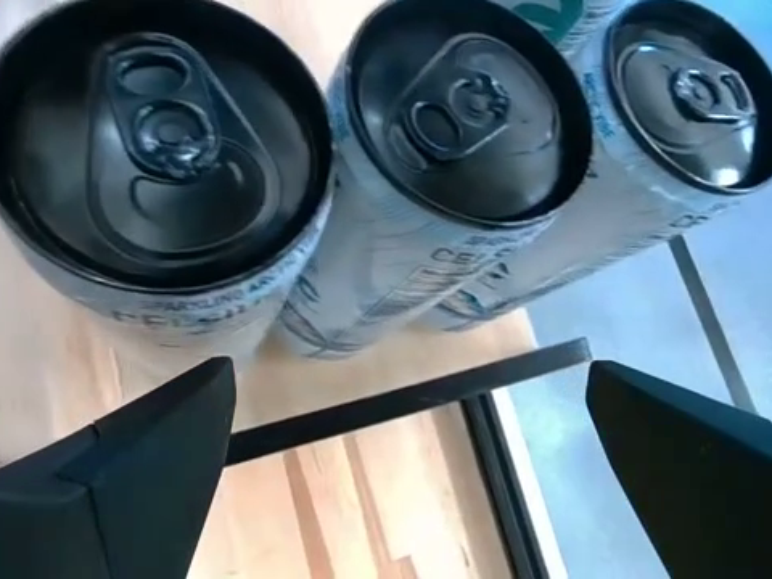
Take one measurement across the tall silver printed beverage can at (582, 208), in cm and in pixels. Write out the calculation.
Actual size: about 13.8 cm
Edge pixels: (463, 328), (747, 44)
Apparent size = sqrt((747 - 463)^2 + (328 - 44)^2) = 402 px
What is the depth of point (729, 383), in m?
1.588
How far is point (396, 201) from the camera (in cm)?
9.5
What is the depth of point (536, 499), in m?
0.390
